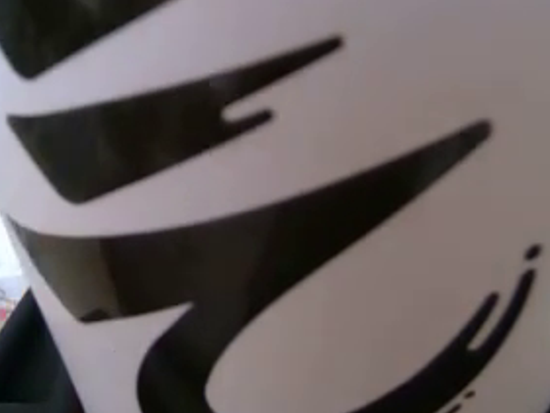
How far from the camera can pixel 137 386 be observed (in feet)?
0.21

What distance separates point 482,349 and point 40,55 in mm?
46

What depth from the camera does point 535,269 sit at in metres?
0.06

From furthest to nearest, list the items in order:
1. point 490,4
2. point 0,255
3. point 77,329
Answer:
point 0,255 → point 77,329 → point 490,4

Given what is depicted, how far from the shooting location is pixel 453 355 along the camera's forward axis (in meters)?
0.06

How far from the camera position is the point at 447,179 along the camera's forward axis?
0.05 m

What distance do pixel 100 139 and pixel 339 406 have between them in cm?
3.3

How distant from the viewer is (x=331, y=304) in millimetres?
55

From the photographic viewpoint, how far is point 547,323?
0.200 ft

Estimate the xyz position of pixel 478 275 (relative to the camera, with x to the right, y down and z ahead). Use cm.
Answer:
(1.7, 0.6, 5.5)

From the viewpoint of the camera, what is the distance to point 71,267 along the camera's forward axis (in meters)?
0.06

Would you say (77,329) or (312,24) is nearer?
(312,24)

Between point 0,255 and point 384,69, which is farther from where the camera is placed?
point 0,255

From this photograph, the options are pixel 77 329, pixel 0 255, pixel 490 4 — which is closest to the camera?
pixel 490 4

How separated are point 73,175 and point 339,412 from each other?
33 mm

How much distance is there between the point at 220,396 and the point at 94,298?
0.051 feet

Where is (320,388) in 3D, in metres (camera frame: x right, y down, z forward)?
(0.004, 0.017, 0.060)

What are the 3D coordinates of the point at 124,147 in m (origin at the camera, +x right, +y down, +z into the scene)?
(-0.012, -0.005, 0.050)

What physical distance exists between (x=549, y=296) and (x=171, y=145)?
36 millimetres

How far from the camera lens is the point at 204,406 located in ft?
0.21

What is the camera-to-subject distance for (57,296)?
2.49 inches

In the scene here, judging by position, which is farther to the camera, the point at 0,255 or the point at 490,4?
the point at 0,255
